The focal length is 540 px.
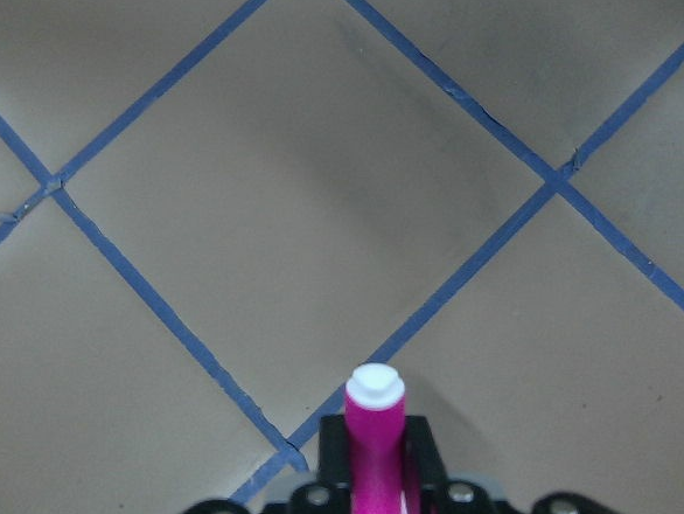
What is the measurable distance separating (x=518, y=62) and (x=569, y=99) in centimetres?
4.3

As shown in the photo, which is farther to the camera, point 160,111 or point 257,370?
point 160,111

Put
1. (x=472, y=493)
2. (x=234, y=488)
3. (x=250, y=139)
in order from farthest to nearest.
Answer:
(x=250, y=139)
(x=234, y=488)
(x=472, y=493)

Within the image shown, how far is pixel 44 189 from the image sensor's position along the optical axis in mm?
369

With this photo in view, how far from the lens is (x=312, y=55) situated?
1.242 feet

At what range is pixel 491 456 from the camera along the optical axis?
339 mm

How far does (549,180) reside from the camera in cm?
36.3

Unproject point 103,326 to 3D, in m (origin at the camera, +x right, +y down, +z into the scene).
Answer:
(-0.157, 0.046, 0.355)

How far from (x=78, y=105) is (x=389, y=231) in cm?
23.4

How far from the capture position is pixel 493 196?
362mm

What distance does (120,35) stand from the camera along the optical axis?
384mm

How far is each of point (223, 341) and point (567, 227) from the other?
0.237m

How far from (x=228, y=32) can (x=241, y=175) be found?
4.16 inches

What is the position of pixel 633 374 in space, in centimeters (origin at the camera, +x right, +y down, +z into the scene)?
(18.3, 7.4, 34.4)

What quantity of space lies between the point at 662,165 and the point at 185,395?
34.8 centimetres

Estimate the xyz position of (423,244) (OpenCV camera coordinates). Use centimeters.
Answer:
(5.3, -0.8, 35.8)

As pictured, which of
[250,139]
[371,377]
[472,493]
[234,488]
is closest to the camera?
[472,493]

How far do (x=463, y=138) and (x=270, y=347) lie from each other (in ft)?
0.623

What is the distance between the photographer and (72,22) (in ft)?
1.265

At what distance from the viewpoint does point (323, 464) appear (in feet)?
0.422

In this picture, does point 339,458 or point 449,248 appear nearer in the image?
point 339,458

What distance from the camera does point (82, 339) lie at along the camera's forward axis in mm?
354

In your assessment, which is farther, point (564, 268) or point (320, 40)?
point (320, 40)
